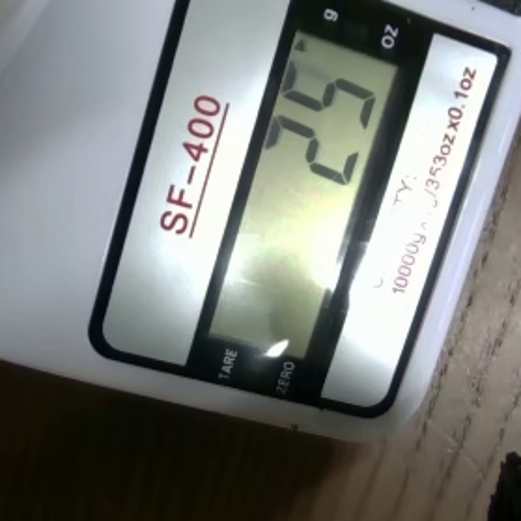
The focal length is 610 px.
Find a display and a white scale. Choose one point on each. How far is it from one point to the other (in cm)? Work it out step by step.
Display: pixel (335, 88), depth ≈ 10.0 cm
White scale: pixel (178, 230), depth ≈ 9.9 cm
Difference in the image plane ≈ 3.5 cm
Depth difference = 10.0 − 9.9 = 0.1 cm
Total distance = √(difference in the image plane² + depth difference²) = √(3.5² + 0.1²) = 3.5 cm
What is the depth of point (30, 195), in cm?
9.6
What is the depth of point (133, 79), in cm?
9.5
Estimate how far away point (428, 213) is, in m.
0.105
